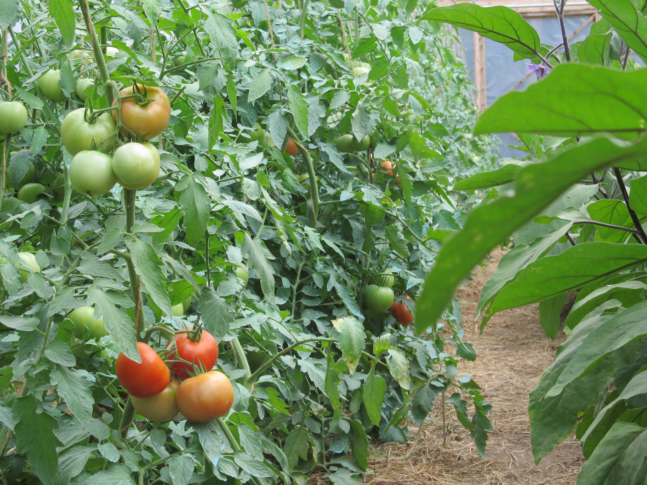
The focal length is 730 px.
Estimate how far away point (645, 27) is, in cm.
92.4
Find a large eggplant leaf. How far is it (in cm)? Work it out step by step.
Location: (492, 25)
Opposite edges: (431, 9), (539, 42)
Size in pixels = √((539 - 431)² + (42 - 9)²) = 113 px
Real size ≈ 17.4 cm
Distance = focal length × real size / size in pixels = 730 × 17.4 / 113 = 112.4 cm
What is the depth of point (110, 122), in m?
0.914
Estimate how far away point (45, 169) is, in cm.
144.5
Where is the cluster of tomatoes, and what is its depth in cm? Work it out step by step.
Location: (169, 388)
Opposite edges: (116, 374), (230, 383)
Size in pixels = √((230 - 116)² + (383 - 374)²) = 114 px
Real size ≈ 14.7 cm
Distance = focal length × real size / size in pixels = 730 × 14.7 / 114 = 94.1 cm
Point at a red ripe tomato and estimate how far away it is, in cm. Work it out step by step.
Location: (145, 114)
Opposite edges: (112, 103), (169, 118)
Size in pixels = √((169 - 112)² + (118 - 103)²) = 59 px
Real size ≈ 7.4 cm
Distance = focal length × real size / size in pixels = 730 × 7.4 / 59 = 91.6 cm
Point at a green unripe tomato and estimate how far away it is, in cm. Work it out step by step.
Location: (87, 132)
Opposite edges: (61, 133), (115, 130)
Size in pixels = √((115 - 61)² + (133 - 130)²) = 54 px
Real size ≈ 6.7 cm
Distance = focal length × real size / size in pixels = 730 × 6.7 / 54 = 90.6 cm
